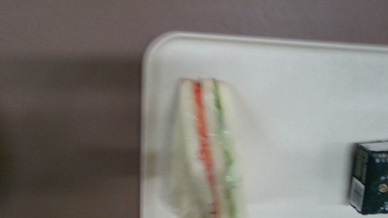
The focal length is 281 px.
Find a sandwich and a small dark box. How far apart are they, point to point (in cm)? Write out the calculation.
Sandwich: at (208, 162), depth ≈ 29.8 cm
Small dark box: at (381, 176), depth ≈ 27.9 cm
Offset in the image plane ≈ 17.3 cm
Depth offset = 29.8 − 27.9 = 1.9 cm
Straight-line distance = √(offset in the image plane² + depth offset²) = √(17.3² + 1.9²) = 17.4 cm
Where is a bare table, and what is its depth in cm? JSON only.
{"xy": [58, 37], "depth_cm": 28.3}
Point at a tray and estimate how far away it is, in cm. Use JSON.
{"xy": [295, 80], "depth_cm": 28.2}
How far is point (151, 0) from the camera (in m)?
0.27
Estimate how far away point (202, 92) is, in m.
0.29
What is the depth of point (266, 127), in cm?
29.7
